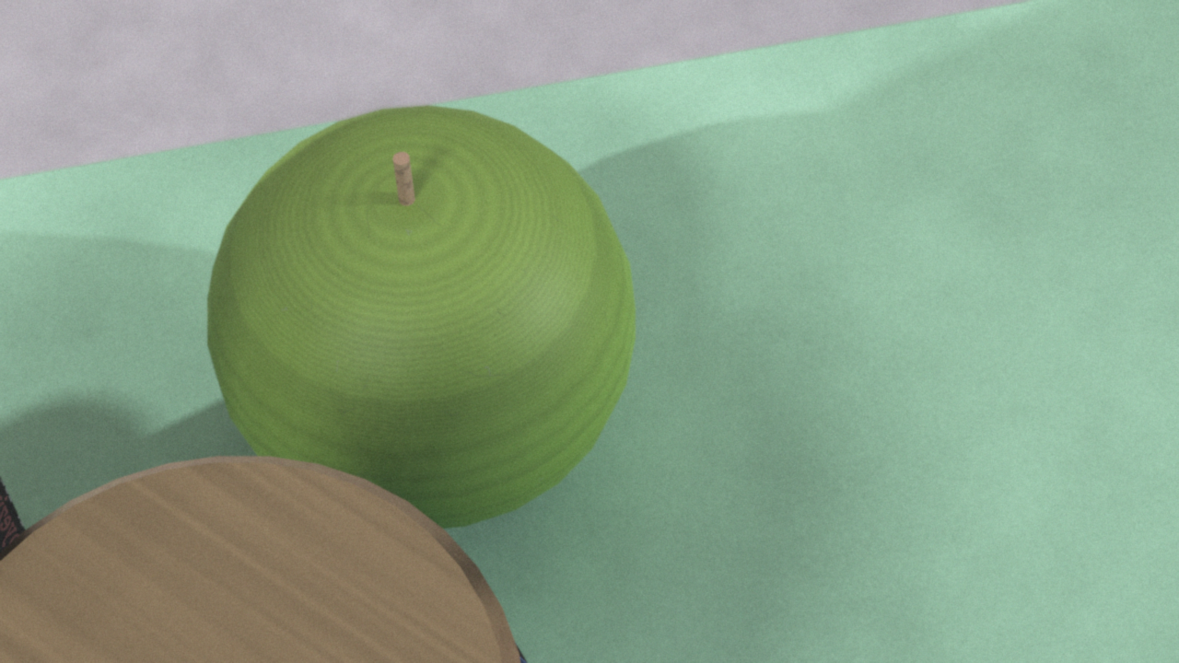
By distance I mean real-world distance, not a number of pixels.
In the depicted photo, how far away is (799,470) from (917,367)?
3.1 centimetres

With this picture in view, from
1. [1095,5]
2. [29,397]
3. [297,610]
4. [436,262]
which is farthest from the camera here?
[1095,5]

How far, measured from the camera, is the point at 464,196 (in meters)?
0.344

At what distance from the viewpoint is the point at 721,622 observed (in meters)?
0.374

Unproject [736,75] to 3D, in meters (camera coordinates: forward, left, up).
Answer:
(0.440, -0.029, 0.050)

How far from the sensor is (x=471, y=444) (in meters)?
0.342

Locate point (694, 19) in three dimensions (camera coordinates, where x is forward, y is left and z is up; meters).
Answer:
(1.605, -0.076, 0.224)

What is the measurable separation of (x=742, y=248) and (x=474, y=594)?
193 mm

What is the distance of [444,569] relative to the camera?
0.772ft

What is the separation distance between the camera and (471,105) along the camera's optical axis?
0.437 m

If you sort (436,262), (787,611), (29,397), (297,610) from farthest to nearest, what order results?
(29,397) → (787,611) → (436,262) → (297,610)

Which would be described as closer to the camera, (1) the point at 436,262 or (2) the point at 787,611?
(1) the point at 436,262

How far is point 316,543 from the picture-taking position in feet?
0.778

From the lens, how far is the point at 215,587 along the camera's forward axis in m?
0.234

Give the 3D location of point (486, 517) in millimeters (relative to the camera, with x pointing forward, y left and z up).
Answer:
(361, 17, -30)

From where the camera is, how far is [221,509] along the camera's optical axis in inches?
9.44

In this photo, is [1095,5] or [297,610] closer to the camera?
[297,610]

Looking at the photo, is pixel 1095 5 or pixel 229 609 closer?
pixel 229 609

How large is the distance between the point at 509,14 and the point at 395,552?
4.585 feet

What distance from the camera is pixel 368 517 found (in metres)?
0.239

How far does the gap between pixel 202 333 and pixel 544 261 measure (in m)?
0.092

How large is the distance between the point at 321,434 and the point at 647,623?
68 millimetres

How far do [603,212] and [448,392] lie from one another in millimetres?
46
